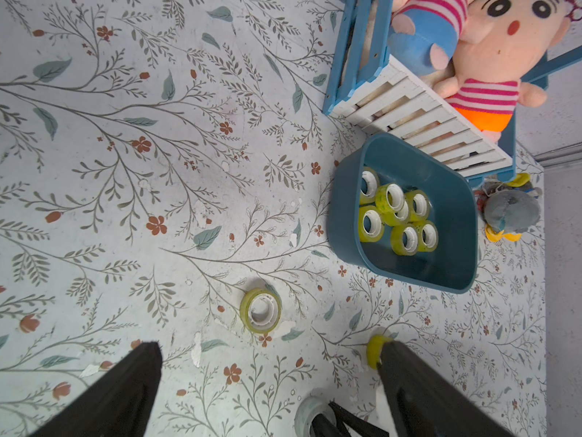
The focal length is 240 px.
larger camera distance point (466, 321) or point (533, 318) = point (533, 318)
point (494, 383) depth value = 50 cm
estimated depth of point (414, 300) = 41 cm
